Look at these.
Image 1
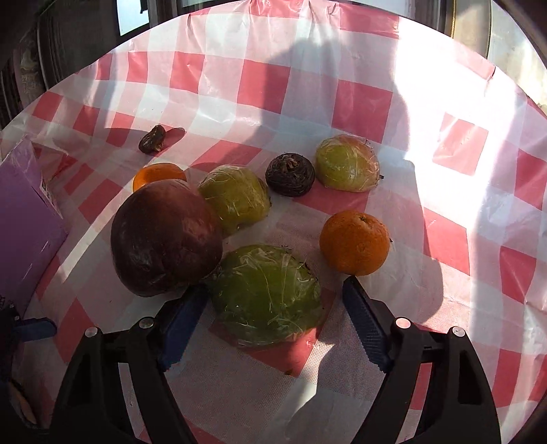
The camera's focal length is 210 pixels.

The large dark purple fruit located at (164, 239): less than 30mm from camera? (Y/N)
N

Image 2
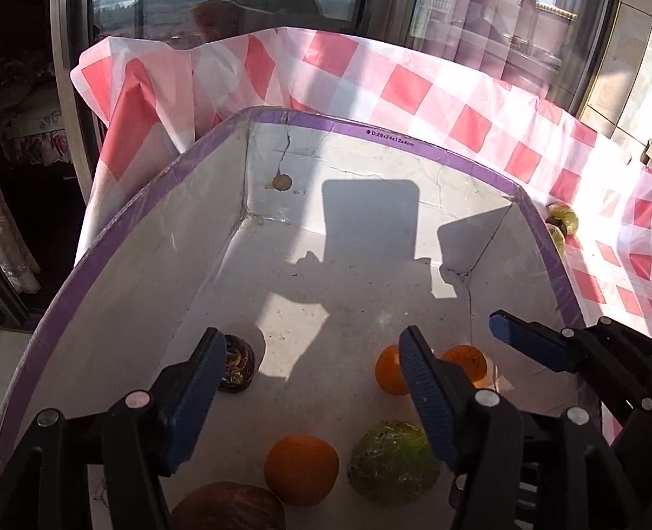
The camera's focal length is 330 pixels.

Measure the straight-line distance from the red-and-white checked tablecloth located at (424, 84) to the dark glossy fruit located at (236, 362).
407mm

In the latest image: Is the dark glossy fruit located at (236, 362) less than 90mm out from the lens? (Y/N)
N

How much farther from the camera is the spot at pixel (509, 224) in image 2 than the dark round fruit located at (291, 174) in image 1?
96mm

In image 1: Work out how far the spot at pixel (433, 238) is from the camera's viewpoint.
141mm

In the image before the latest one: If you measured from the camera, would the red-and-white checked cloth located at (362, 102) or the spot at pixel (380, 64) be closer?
the spot at pixel (380, 64)

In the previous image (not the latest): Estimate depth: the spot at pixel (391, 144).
175mm

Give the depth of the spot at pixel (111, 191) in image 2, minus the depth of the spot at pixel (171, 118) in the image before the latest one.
-97mm

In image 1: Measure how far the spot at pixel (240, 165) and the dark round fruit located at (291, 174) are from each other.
62mm

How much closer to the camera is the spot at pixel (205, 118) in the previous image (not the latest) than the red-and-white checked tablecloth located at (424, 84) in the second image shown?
158mm

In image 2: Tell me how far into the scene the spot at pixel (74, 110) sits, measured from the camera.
398mm

